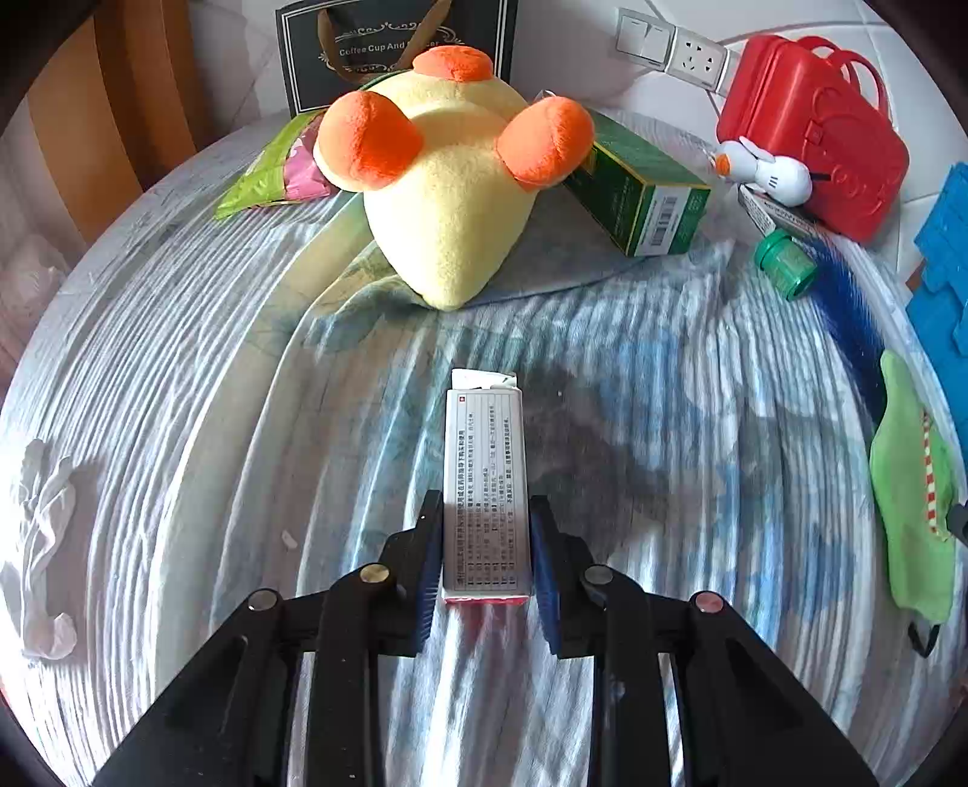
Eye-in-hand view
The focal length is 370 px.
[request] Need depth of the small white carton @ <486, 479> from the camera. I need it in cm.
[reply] 11.1
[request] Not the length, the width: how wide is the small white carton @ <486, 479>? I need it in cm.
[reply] 2.5
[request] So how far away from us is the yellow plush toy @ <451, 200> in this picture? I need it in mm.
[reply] 122
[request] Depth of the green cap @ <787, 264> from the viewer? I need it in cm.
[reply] 18.0
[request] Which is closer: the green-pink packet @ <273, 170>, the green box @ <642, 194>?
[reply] green box
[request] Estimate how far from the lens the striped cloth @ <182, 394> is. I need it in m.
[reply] 0.138
